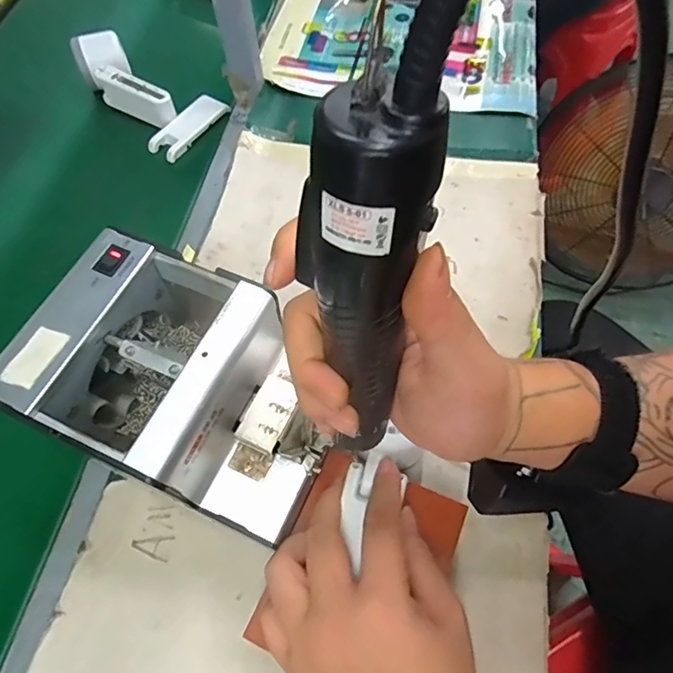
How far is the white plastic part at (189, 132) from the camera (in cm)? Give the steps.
Opposite edges: (154, 153), (214, 98)
Actual size ~ 9.6 cm
Size in the image = sqrt((214 - 154)**2 + (153 - 98)**2) = 81 px
Focal length ~ 510 px
Depth = focal length * actual size / size in the image = 510 * 9.6 / 81 = 60.4 cm
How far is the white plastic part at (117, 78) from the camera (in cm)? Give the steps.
Opposite edges: (79, 35), (162, 128)
Actual size ~ 15.0 cm
Size in the image = sqrt((162 - 79)**2 + (128 - 35)**2) = 125 px
Depth = focal length * actual size / size in the image = 510 * 15.0 / 125 = 61.2 cm
